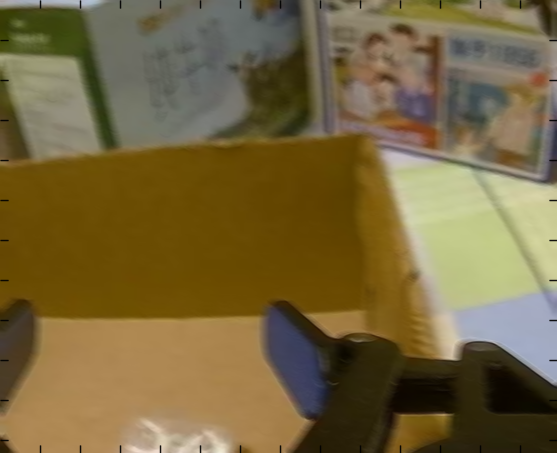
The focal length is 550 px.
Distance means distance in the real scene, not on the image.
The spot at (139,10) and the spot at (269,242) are 16.8 centimetres apart.
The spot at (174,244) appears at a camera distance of 32.3 centimetres.
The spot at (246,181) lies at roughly 29.7 centimetres from the camera.
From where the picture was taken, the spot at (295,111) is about 54.9 centimetres away.
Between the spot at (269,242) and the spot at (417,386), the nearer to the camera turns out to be the spot at (417,386).
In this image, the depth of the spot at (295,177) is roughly 29.6 centimetres.
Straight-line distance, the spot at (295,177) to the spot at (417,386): 21.2 centimetres.
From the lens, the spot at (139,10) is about 33.1 centimetres away.
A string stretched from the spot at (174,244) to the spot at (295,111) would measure 27.0 centimetres.
